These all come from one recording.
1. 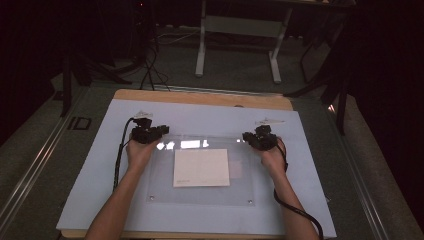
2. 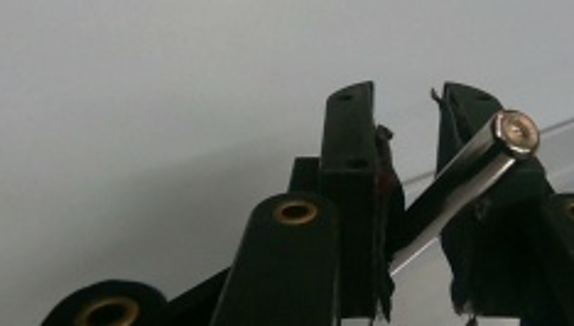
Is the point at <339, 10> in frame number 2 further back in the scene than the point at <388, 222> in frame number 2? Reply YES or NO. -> YES
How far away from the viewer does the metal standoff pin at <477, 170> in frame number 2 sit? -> ~0.075 m
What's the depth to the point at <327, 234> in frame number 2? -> ~0.070 m
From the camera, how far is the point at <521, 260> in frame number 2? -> ~0.076 m
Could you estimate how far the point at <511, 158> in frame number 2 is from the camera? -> ~0.072 m
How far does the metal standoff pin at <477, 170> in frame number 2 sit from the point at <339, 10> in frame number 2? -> ~0.128 m
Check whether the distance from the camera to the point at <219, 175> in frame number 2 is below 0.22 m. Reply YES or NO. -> YES
